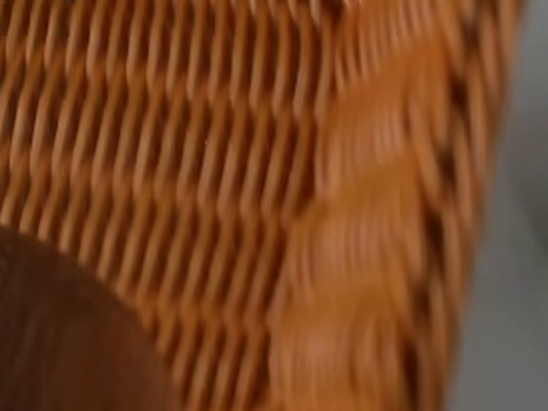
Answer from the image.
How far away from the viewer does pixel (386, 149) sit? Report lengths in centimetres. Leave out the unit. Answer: 25.4
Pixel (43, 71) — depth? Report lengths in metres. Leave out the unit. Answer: 0.299
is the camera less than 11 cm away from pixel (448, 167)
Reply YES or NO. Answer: NO.
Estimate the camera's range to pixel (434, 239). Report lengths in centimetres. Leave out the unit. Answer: 23.0
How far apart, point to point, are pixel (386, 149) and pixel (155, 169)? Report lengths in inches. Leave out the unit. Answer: 2.6
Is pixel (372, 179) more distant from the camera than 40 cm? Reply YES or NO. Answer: NO.
